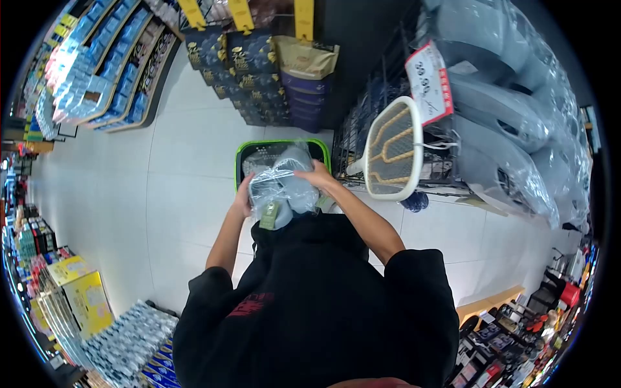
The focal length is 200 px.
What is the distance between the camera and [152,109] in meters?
1.453

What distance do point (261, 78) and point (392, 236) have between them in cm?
67.9

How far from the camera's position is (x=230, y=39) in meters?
0.440

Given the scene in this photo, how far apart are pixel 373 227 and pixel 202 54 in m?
0.732

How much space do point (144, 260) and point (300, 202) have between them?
227.9 centimetres

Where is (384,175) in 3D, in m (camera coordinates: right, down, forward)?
(0.266, -0.078, 0.607)

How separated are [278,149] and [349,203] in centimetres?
35.3

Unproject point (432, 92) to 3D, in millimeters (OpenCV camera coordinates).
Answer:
(204, -167, 228)

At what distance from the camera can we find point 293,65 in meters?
0.558

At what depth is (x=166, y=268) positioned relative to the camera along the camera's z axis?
1648 millimetres

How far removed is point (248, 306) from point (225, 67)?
68.9cm

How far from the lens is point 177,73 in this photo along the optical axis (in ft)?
4.727

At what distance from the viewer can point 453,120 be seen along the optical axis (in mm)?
195

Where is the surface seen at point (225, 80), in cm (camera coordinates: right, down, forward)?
(-30.8, -47.2, 64.9)

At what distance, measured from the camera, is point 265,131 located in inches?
59.61

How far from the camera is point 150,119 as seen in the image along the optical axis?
1.497m

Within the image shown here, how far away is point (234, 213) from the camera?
1.840 ft

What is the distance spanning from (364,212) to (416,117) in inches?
10.09
